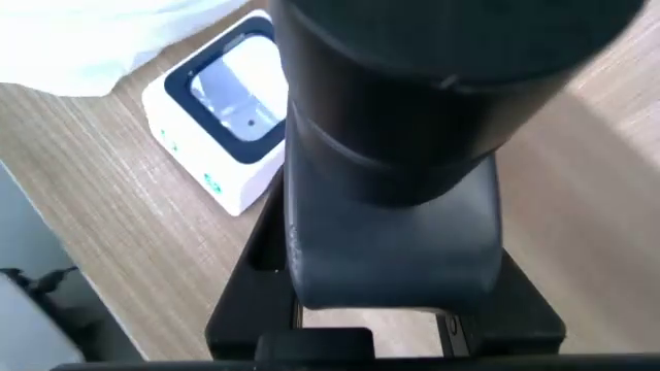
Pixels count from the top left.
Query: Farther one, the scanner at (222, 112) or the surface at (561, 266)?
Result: surface at (561, 266)
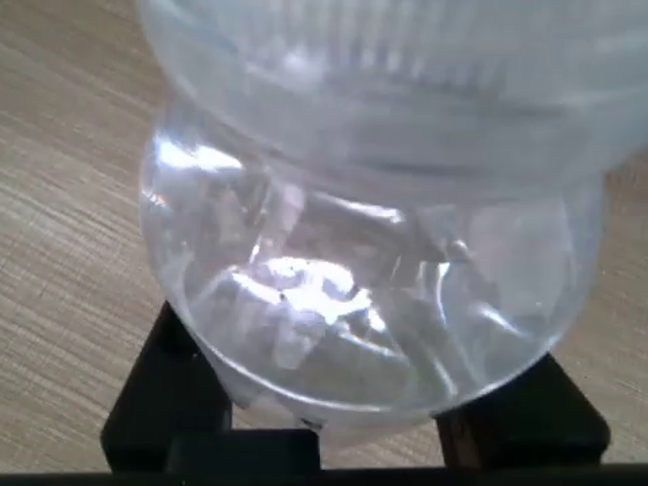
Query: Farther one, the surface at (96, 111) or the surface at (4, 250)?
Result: surface at (96, 111)
